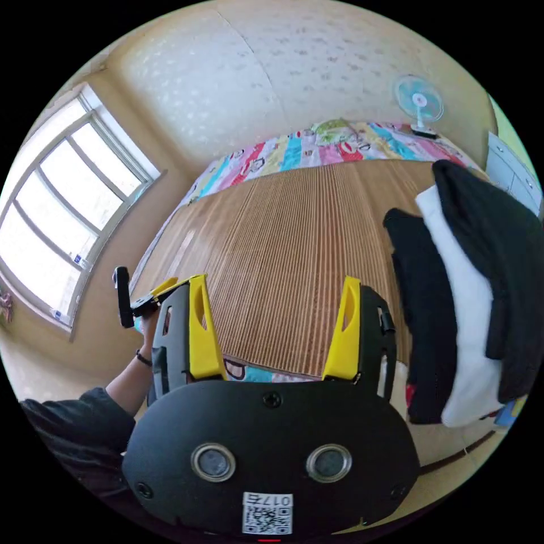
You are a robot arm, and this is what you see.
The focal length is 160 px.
Relative to the camera, the surface at [279, 142] sits at a depth of 4.2 ft.
The distance from the surface at [152, 169] to the surface at [202, 244] is 6.8 ft.
The surface at [377, 215] is at a depth of 1.6 ft.
